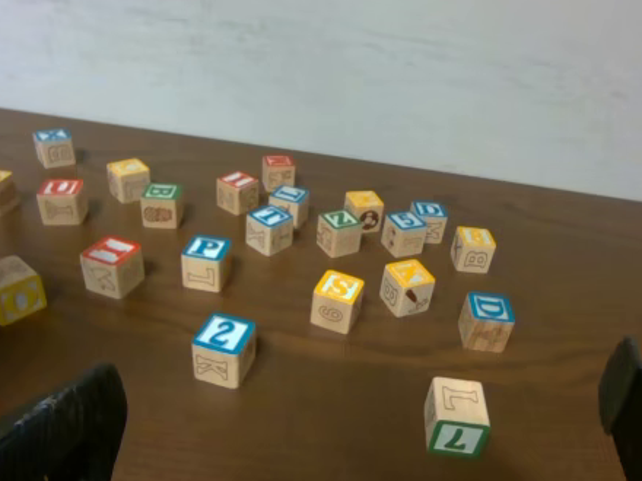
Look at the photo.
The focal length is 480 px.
If the block located at (5,280) were pushed sideways toward the image's nearest edge, would it go left or right?
Answer:
left
For someone facing the lens head-on, which arm, right or left, would have to reach across their body to touch the block located at (5,280)?
Answer:
left
Splitting the image down the middle, would the right piece hold more or less of the cube located at (455,401) than the left piece?
Answer:
more
Suppose a check flags an error unless the cube located at (455,401) sits left of the gripper from the camera's view. Would the check pass?
Answer:
no
